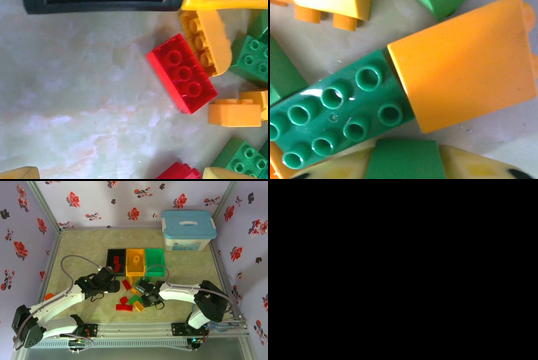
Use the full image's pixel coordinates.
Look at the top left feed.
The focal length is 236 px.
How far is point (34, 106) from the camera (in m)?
0.198
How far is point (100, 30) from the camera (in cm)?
21.2
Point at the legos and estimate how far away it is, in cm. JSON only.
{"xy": [182, 73], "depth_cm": 20.4}
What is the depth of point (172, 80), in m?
0.200
